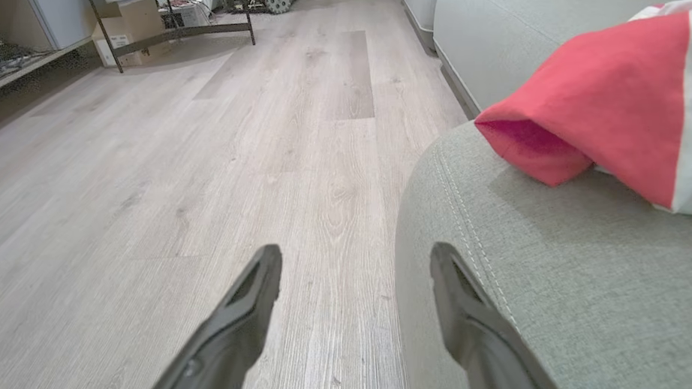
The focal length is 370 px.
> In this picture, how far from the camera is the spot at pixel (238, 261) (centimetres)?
77 centimetres
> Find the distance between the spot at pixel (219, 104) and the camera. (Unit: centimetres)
150 centimetres
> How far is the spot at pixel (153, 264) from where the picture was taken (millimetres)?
788 millimetres
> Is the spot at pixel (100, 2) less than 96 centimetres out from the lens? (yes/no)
no
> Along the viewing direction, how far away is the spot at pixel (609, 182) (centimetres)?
28 centimetres
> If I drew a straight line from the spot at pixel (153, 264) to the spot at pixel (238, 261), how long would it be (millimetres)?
183 millimetres
